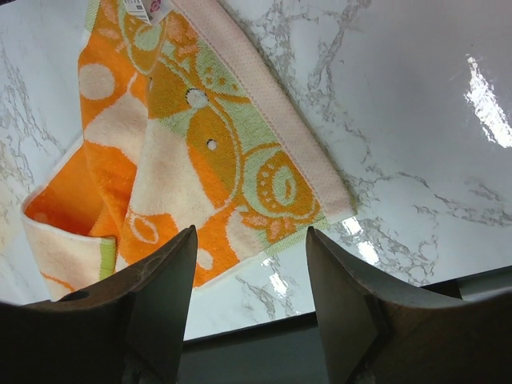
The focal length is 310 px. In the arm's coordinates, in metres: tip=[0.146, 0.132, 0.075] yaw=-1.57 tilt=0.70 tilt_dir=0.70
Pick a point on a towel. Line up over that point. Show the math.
Towel: at (196, 140)
Where the gripper would land: (300, 193)
Error right in the picture ~ -0.076 m
Error up in the picture ~ 0.030 m
Picture right, in the arm's axes = (cos(yaw), sin(yaw)) = (cos(-1.57), sin(-1.57)) = (0.001, -1.000)
Picture up, in the arm's axes = (-sin(yaw), cos(yaw)) = (1.000, 0.001)
Move = error right * picture right + error up * picture up = -0.076 * (0.001, -1.000) + 0.030 * (1.000, 0.001) = (0.030, 0.076) m
New position = tip + move = (0.146, 0.132) + (0.030, 0.076) = (0.176, 0.208) m
Distance to move = sqrt(0.030**2 + 0.076**2) = 0.082 m
Lined up before moving (within 0.02 m)? 0.082 >= 0.02, so no
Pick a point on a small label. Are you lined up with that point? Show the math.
Small label: at (148, 14)
Where the gripper would land: (300, 193)
Error right in the picture ~ -0.113 m
Error up in the picture ~ 0.113 m
Picture right, in the arm's axes = (cos(yaw), sin(yaw)) = (cos(-1.57), sin(-1.57)) = (0.001, -1.000)
Picture up, in the arm's axes = (-sin(yaw), cos(yaw)) = (1.000, 0.001)
Move = error right * picture right + error up * picture up = -0.113 * (0.001, -1.000) + 0.113 * (1.000, 0.001) = (0.113, 0.113) m
New position = tip + move = (0.146, 0.132) + (0.113, 0.113) = (0.259, 0.245) m
Distance to move = sqrt(0.113**2 + 0.113**2) = 0.160 m
Lined up (within 0.02 m)? 0.160 >= 0.02, so no
